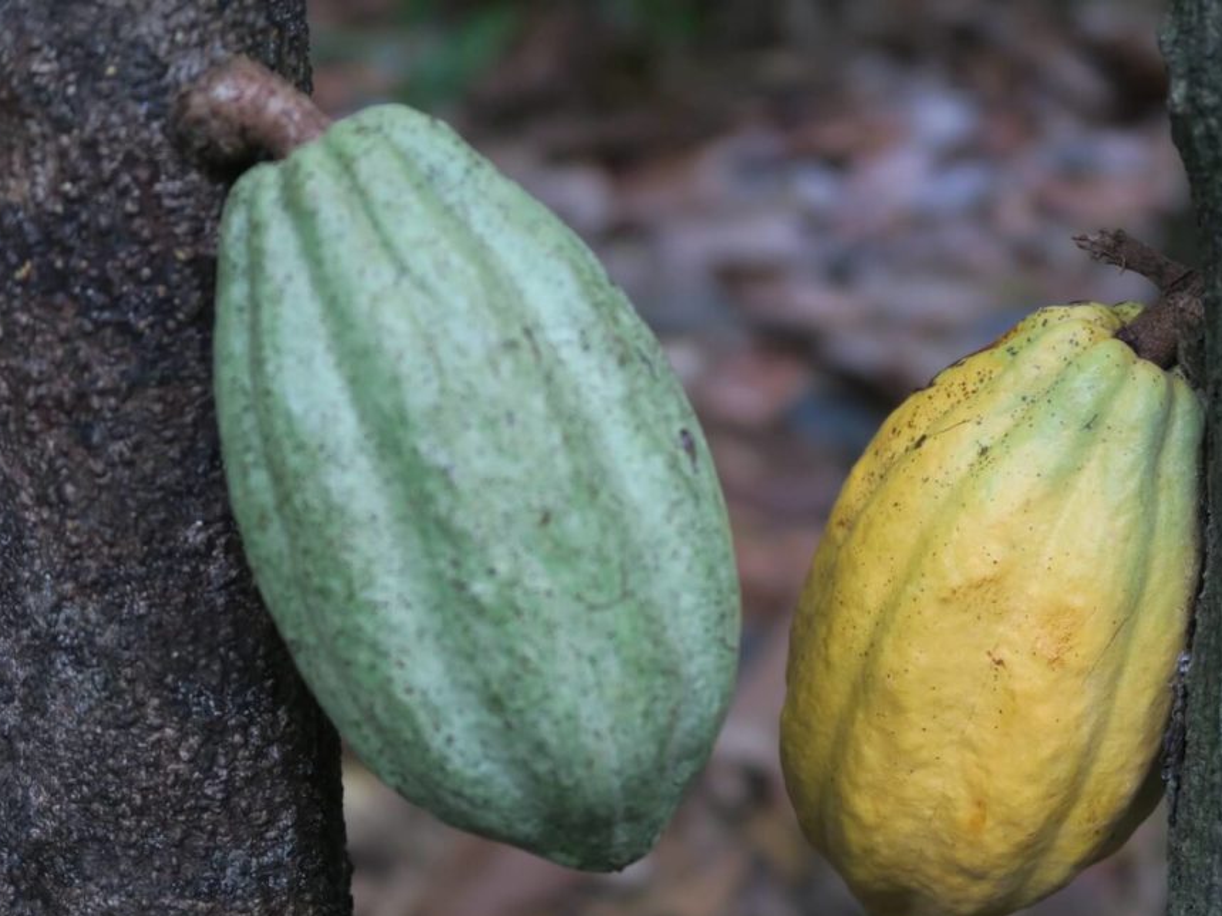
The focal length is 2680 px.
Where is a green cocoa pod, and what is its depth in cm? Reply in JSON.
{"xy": [471, 490], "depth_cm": 56.2}
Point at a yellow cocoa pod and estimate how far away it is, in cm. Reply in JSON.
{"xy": [996, 626], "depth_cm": 64.1}
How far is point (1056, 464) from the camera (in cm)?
64.6
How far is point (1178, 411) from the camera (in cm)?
65.5
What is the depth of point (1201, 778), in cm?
65.4
